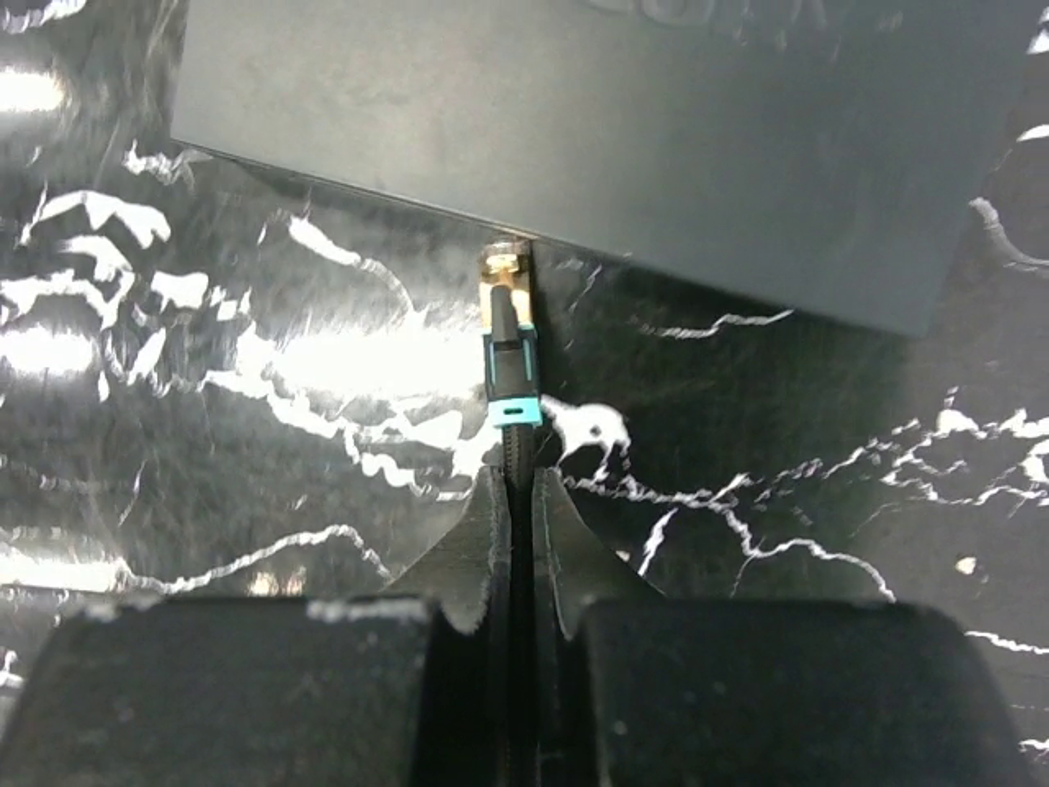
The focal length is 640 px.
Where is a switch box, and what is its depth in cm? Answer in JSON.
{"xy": [607, 131], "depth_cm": 12.4}
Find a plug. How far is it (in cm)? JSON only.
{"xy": [508, 353], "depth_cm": 14.2}
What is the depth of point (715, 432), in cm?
15.8
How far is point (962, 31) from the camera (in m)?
0.12
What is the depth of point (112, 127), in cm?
15.7
